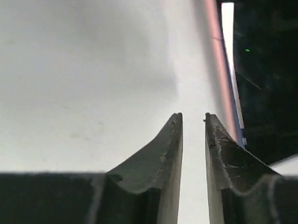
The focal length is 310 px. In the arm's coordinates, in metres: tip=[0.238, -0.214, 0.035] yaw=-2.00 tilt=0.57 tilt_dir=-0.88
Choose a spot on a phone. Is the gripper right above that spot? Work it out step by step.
Phone: at (281, 27)
Where the gripper would land: (179, 99)
Gap right in the image ≈ 0.057 m
Gap up in the image ≈ 0.037 m
Image right, in the arm's axes = (cos(yaw), sin(yaw)) = (cos(-2.00), sin(-2.00)) = (-0.416, -0.909)
Image up, in the arm's axes = (-sin(yaw), cos(yaw)) = (0.909, -0.416)
Move = gap right * image right + gap up * image up = 0.057 * (-0.416, -0.909) + 0.037 * (0.909, -0.416) = (0.010, -0.067) m
Target = tip + move = (0.238, -0.214) + (0.010, -0.067) = (0.248, -0.281) m
Distance to move = sqrt(0.010^2 + (-0.067)^2) = 0.068 m
Lined up (within 0.02 m)? 0.068 >= 0.02, so no
